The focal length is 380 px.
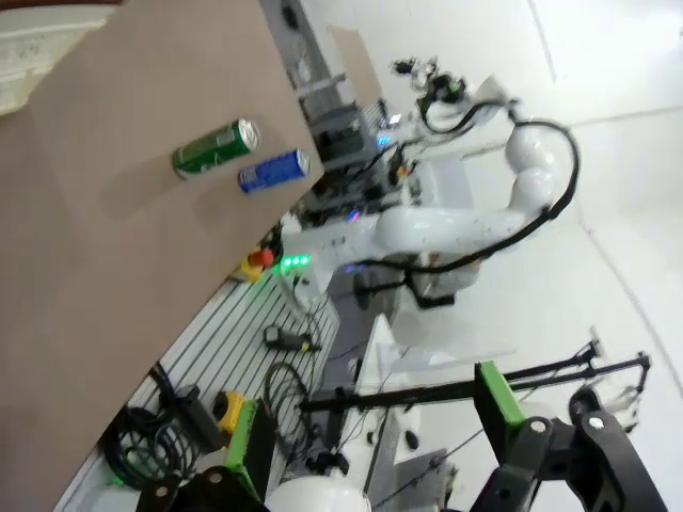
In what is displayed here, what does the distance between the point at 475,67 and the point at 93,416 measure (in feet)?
14.933

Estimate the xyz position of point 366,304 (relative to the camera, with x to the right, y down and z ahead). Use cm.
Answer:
(17.5, 28.6, 384.0)

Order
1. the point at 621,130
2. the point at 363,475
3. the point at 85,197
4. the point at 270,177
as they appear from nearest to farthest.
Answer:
the point at 85,197
the point at 270,177
the point at 363,475
the point at 621,130

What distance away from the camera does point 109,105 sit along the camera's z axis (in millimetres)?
406

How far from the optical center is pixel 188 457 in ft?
1.923

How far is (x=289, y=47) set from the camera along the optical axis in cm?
345.8

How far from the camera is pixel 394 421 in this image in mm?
1319

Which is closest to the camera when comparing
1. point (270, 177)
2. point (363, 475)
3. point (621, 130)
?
point (270, 177)

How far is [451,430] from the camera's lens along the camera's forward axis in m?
2.373

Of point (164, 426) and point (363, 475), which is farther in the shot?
point (363, 475)

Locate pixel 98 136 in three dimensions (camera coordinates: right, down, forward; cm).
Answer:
(-31.4, -17.5, 39.0)

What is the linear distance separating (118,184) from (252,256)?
401 millimetres

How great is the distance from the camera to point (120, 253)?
16.32 inches

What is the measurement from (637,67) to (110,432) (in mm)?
5043

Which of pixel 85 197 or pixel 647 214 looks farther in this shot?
pixel 647 214

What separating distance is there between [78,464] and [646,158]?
5106 mm

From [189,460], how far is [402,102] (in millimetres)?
4444

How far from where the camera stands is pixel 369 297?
3.949 metres

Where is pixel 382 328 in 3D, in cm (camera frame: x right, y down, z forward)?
(12.5, 19.4, 141.9)

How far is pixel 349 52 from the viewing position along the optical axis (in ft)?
8.079

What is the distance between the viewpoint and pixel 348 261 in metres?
1.005

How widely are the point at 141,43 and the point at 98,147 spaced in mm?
212

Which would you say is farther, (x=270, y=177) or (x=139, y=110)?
(x=270, y=177)
